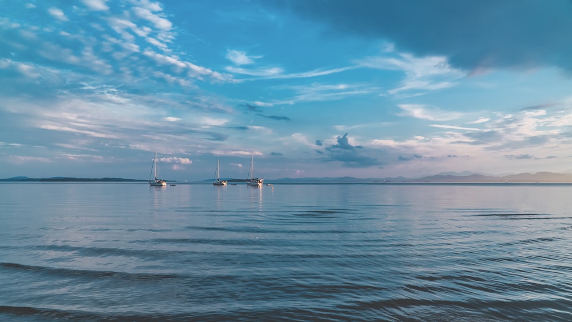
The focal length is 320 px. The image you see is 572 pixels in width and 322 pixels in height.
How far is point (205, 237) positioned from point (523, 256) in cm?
2385

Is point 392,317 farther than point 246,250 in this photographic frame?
No

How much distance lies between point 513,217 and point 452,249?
1113 inches

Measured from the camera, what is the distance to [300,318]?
11.8 m

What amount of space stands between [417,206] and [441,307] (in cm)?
5386

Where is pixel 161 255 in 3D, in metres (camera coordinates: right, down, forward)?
(-8.34, 6.30, 21.67)

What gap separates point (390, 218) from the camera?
43.1m

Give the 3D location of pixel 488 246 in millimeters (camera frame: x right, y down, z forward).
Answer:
(15525, 6544, 24922)

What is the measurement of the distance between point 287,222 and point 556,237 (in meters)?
26.3

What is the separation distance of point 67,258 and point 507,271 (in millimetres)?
26094

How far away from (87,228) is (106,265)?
57.2ft

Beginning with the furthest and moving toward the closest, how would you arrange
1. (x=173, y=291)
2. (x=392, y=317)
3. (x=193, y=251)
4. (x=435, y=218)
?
(x=435, y=218) → (x=193, y=251) → (x=173, y=291) → (x=392, y=317)

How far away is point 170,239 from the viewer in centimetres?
2764

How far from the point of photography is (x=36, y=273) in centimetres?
1720

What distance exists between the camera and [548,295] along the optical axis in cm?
1403

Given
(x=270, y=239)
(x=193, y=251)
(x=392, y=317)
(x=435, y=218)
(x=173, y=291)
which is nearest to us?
(x=392, y=317)

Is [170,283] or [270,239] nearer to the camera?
[170,283]

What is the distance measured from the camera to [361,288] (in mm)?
14938

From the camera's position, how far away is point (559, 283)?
15.7 metres

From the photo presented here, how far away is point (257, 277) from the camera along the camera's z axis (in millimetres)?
16641

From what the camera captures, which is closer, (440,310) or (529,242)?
(440,310)

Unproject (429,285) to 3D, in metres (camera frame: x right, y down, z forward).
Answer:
(6.78, 5.90, 15.35)

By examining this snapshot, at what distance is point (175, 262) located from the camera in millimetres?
19812
